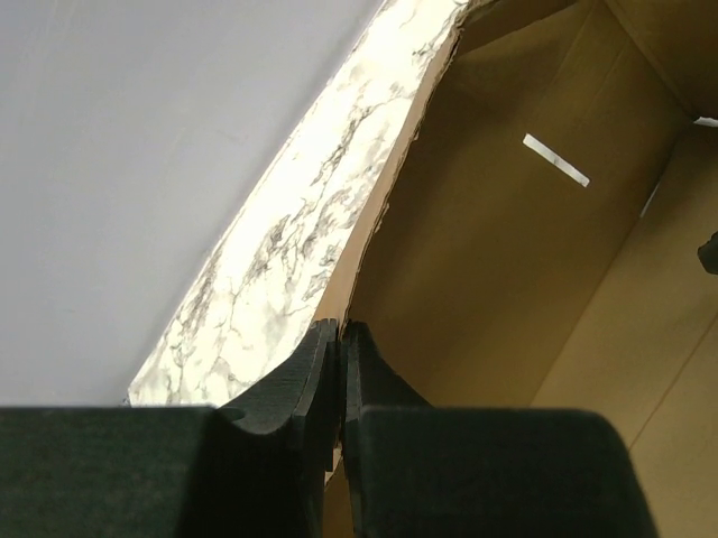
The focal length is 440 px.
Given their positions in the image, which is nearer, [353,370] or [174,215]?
[353,370]

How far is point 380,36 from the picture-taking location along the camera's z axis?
43.4 centimetres

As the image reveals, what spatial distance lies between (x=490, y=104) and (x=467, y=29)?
3.2 centimetres

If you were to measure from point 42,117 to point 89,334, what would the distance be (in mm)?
325

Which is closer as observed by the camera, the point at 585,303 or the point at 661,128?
the point at 661,128

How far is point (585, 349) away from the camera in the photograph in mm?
270

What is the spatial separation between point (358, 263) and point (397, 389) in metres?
0.061

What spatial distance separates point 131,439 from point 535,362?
26.7cm

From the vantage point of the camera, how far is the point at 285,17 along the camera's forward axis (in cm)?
42.1

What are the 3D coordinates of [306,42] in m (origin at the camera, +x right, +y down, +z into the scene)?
(-0.057, -0.239, 0.449)

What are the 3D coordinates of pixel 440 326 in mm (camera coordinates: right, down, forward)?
(36, 25, 207)

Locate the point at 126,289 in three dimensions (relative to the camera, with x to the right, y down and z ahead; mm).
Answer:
(-312, 20, 576)

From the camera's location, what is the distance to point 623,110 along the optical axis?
210 millimetres

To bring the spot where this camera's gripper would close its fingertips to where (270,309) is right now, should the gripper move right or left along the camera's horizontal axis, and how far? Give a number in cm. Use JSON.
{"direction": "left", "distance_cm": 9.5}

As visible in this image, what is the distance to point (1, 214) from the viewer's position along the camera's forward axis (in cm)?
43.1

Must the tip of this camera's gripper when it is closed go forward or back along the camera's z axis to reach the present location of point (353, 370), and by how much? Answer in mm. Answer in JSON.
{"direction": "back", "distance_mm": 53}

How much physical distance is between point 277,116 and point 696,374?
0.445 metres

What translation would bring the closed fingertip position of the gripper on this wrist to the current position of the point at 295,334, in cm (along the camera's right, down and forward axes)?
(-6.2, 4.3, 30.4)

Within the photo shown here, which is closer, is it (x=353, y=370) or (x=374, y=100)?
(x=353, y=370)

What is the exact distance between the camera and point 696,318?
236 mm

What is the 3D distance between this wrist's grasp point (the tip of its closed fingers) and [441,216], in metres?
0.067

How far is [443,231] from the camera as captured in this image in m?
0.187

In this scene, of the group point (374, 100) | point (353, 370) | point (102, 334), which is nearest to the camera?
point (353, 370)

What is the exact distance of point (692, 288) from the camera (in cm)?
23.9

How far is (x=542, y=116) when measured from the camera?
0.189m

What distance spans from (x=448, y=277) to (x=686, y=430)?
0.158 metres

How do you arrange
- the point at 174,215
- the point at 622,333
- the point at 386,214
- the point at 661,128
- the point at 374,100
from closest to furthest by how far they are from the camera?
the point at 386,214
the point at 661,128
the point at 622,333
the point at 374,100
the point at 174,215
